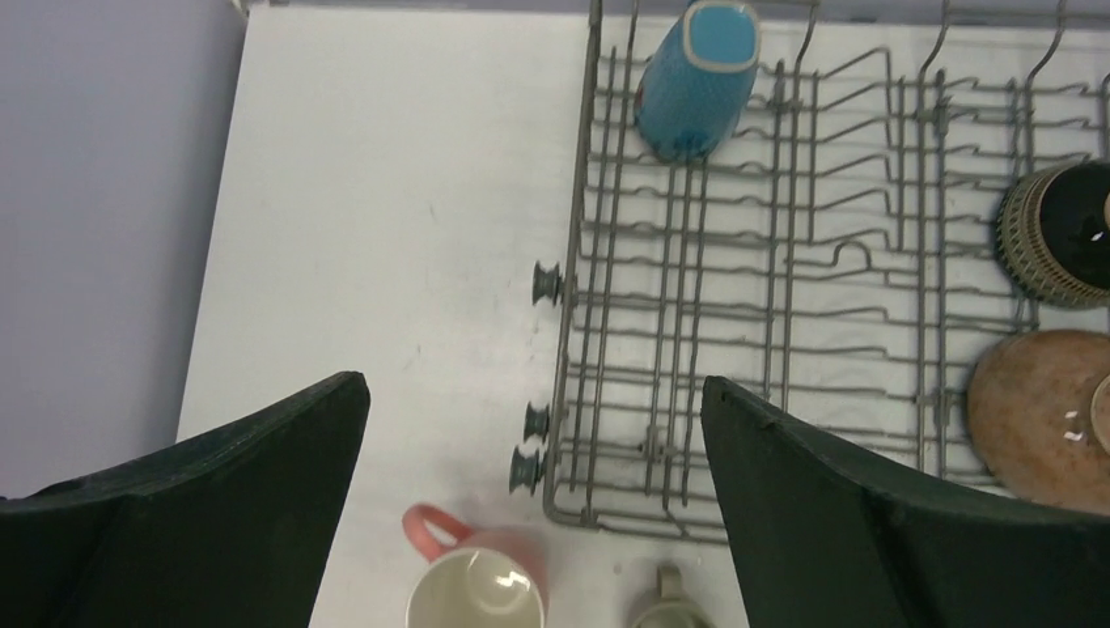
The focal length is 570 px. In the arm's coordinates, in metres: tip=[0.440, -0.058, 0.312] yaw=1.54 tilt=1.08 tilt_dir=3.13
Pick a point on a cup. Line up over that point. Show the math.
Cup: pixel (479, 589)
Where the gripper would land: (565, 416)
Error right in the picture: about -0.067 m
Error up in the picture: about -0.128 m
Picture right, in the arm's axes = (cos(yaw), sin(yaw)) = (cos(1.54), sin(1.54)) = (0.031, 1.000)
Picture up, in the arm's axes = (-sin(yaw), cos(yaw)) = (-1.000, 0.031)
Move = error right * picture right + error up * picture up = -0.067 * (0.031, 1.000) + (-0.128) * (-1.000, 0.031) = (0.126, -0.071) m
New position = tip + move = (0.440, -0.058) + (0.126, -0.071) = (0.566, -0.129) m
Distance to move = sqrt(0.126^2 + (-0.071)^2) = 0.145 m
Lined up before moving (within 0.02 m)? 0.145 >= 0.02, so no
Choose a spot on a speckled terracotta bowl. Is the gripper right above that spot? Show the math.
Speckled terracotta bowl: pixel (1038, 393)
Where the gripper would land: (565, 416)
Error right in the picture: about 0.310 m
Error up in the picture: about 0.015 m
Picture right, in the arm's axes = (cos(yaw), sin(yaw)) = (cos(1.54), sin(1.54)) = (0.031, 1.000)
Picture up, in the arm's axes = (-sin(yaw), cos(yaw)) = (-1.000, 0.031)
Move = error right * picture right + error up * picture up = 0.310 * (0.031, 1.000) + 0.015 * (-1.000, 0.031) = (-0.005, 0.310) m
New position = tip + move = (0.440, -0.058) + (-0.005, 0.310) = (0.435, 0.252) m
Distance to move = sqrt((-0.005)^2 + 0.310^2) = 0.310 m
Lined up (within 0.02 m)? 0.310 >= 0.02, so no
